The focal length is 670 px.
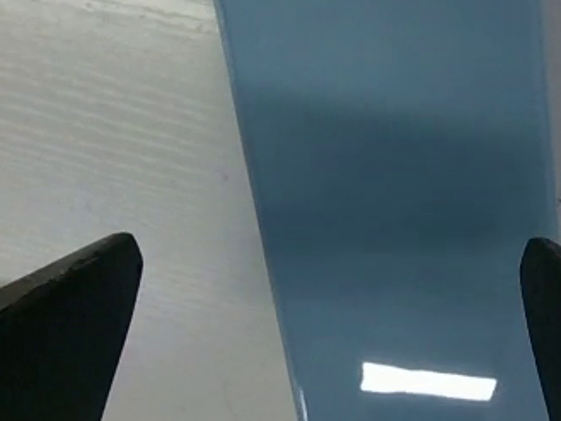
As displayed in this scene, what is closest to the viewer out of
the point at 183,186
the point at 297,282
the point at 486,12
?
the point at 486,12

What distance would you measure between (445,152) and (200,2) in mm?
109

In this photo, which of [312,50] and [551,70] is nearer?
[312,50]

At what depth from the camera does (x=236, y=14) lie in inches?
5.41

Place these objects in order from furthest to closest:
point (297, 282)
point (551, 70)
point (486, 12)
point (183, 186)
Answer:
point (183, 186), point (551, 70), point (297, 282), point (486, 12)

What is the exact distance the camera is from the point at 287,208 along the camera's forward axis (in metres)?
0.15

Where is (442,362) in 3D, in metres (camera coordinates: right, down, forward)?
(0.040, 0.037, 0.163)

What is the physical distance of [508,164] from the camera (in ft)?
0.48

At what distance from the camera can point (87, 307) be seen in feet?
0.42

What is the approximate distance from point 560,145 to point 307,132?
11.7 centimetres

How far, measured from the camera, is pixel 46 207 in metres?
0.24

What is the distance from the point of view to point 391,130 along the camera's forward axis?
0.14 metres

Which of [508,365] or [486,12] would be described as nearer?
[486,12]

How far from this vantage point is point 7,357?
0.334 feet

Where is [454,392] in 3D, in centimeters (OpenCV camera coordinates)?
(4.3, 4.5, 16.5)

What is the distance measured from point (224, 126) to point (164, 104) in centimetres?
2.1

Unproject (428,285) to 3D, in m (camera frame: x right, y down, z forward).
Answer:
(0.035, 0.018, 0.156)

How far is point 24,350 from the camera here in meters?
0.11

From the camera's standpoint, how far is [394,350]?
0.16m

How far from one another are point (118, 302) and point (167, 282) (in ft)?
0.34

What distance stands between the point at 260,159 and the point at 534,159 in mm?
61

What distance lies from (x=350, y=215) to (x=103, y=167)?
0.380ft
